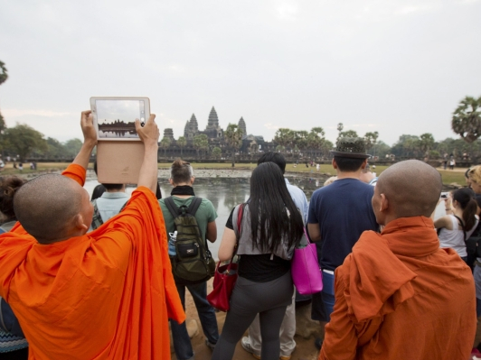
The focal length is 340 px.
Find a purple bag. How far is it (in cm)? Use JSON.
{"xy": [306, 269], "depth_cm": 222.8}
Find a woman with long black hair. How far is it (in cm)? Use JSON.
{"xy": [257, 276], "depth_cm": 220.7}
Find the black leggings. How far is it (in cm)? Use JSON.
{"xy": [242, 319], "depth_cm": 226.0}
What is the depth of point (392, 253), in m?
1.39
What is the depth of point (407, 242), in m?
1.43
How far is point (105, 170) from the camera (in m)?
1.61
